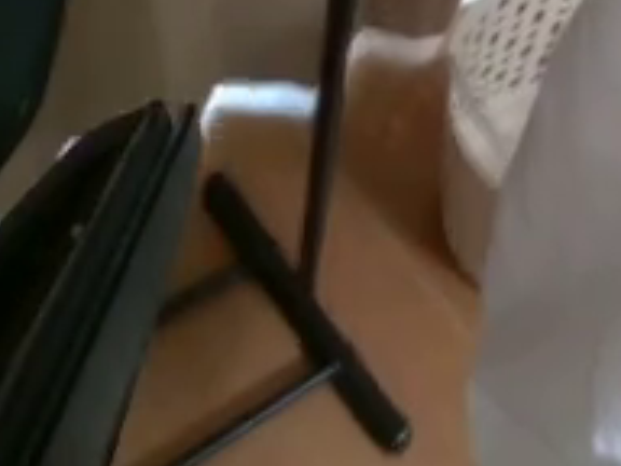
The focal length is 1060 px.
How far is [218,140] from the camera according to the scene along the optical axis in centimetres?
136.9

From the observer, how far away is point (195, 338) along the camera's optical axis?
1.26 m

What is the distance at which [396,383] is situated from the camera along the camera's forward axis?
1.24 meters

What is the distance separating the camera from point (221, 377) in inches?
48.83

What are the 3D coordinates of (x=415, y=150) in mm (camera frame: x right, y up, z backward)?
(143, 111, -1389)

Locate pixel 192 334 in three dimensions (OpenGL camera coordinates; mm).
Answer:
(-128, -115, -1262)

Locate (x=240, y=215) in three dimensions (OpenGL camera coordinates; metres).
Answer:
(-0.077, 0.024, -1.308)

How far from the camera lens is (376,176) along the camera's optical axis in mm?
1369

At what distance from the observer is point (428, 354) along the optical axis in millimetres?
1256

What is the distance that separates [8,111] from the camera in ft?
1.96

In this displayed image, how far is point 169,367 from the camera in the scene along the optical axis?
4.068 feet

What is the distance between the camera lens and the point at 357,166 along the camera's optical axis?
1.38 meters
